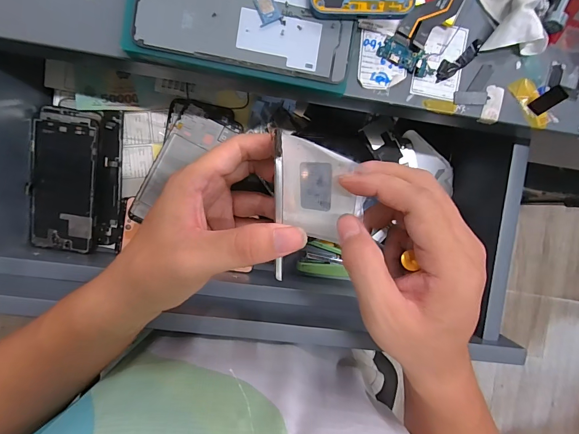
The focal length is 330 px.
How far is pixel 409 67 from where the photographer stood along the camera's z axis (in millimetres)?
261

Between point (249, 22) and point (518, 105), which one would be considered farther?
point (518, 105)

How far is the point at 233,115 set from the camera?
0.382m

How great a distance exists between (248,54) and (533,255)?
1.225 m

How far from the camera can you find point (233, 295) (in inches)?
13.95

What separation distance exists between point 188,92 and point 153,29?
158mm

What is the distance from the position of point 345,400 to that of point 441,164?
1.001 feet

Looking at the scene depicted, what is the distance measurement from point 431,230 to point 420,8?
18.6cm

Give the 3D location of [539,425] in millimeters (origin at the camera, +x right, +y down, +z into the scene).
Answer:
(809, 674, 1095)

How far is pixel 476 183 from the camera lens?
412 mm

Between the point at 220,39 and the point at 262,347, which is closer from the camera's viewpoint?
the point at 220,39

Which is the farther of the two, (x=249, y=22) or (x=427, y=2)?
(x=427, y=2)

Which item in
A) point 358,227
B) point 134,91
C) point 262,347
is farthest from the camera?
point 134,91

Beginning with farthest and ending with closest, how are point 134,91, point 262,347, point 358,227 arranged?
point 134,91, point 262,347, point 358,227

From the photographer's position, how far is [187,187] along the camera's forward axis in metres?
0.209

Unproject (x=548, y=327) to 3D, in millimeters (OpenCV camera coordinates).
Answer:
(857, 364, 1108)

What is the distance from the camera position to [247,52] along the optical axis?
9.15 inches

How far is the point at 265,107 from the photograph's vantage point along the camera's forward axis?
391 millimetres

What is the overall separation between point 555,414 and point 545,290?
0.400m

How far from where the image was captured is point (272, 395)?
0.795ft

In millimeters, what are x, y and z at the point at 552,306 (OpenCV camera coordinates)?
(867, 294, 1102)

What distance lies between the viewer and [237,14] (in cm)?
22.8

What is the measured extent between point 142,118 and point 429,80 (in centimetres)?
31.3
